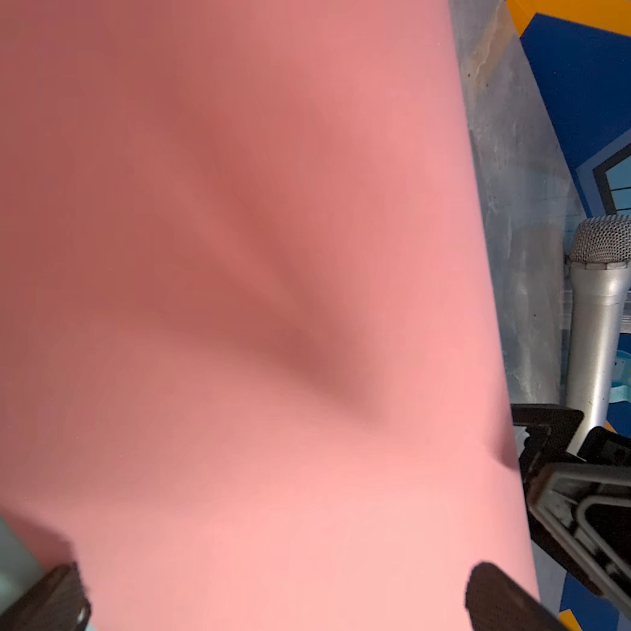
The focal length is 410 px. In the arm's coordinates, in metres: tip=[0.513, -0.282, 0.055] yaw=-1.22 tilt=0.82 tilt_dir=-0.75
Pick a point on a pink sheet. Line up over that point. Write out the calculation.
Pink sheet: at (81, 210)
Going straight down, the gripper lands at: (195, 526)
Error right in the image ≈ -0.027 m
Error up in the image ≈ 0.081 m
Image right, in the arm's axes = (cos(yaw), sin(yaw)) = (cos(-1.22), sin(-1.22)) = (0.344, -0.939)
Image up, in the arm's axes = (-sin(yaw), cos(yaw)) = (0.939, 0.344)
Move = error right × image right + error up × image up = -0.027 × (0.344, -0.939) + 0.081 × (0.939, 0.344) = (0.067, 0.053) m
Target = tip + move = (0.513, -0.282) + (0.067, 0.053) = (0.580, -0.229) m
Distance to move = √(0.067² + 0.053²) = 0.085 m
Lined up to begin with (within 0.02 m)? 0.085 ≥ 0.02, so no
